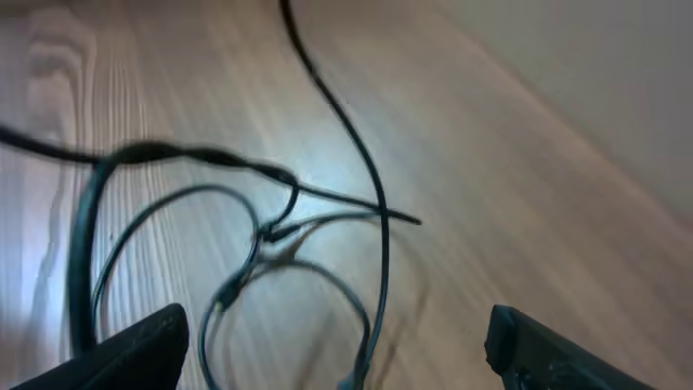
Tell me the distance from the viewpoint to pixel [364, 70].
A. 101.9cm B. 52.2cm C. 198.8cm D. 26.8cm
B. 52.2cm
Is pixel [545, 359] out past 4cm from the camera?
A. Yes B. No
A. Yes
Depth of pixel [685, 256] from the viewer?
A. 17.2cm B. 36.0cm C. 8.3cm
B. 36.0cm
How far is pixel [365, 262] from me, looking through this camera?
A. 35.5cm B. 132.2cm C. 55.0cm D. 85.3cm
A. 35.5cm
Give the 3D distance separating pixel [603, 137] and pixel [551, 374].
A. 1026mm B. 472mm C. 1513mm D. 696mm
B. 472mm
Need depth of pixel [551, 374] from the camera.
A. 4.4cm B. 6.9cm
B. 6.9cm
